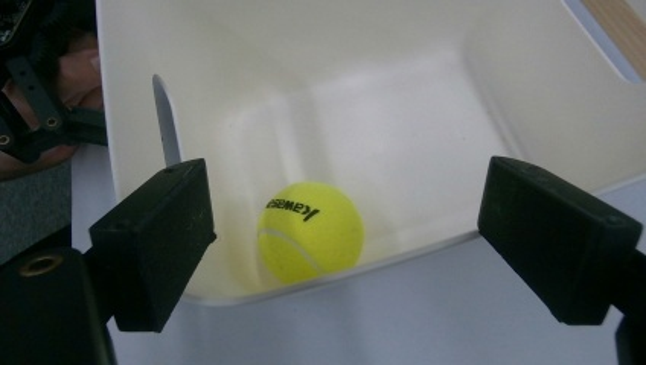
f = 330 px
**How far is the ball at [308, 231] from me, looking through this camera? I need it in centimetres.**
17.5 centimetres

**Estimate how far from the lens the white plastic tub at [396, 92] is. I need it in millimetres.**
288 millimetres

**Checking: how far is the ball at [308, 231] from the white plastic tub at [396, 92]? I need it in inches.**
6.7 inches

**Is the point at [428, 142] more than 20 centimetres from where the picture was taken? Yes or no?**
yes

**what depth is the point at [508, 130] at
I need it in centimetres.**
27.3 centimetres

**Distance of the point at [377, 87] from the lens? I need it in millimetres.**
289 millimetres

